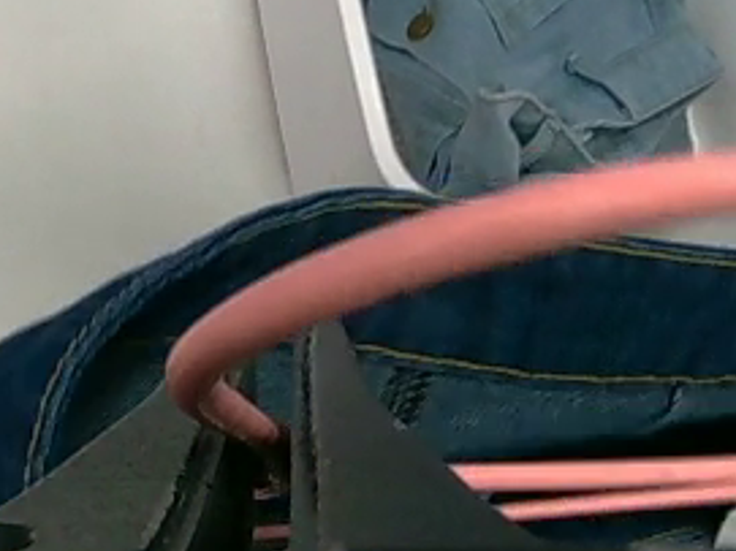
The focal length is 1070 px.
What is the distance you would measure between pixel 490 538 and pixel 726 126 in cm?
70.0

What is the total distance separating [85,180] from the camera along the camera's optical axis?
23.02 inches

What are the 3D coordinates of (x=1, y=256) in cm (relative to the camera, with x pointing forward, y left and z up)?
(55.7, 19.4, 1.0)

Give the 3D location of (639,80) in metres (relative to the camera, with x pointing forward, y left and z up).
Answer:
(0.667, -0.169, 0.122)

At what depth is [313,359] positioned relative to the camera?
0.119 metres

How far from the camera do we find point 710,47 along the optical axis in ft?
2.326

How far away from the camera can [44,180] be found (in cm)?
57.5

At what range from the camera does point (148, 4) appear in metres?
0.625

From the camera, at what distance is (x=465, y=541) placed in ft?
0.246

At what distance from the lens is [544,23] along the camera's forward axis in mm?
609

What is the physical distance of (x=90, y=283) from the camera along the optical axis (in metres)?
0.574

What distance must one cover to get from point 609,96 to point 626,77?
20mm

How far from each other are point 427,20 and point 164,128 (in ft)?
0.535

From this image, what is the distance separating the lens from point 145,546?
7.2cm

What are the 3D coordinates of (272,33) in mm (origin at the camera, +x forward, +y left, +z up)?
(620, 56, 142)
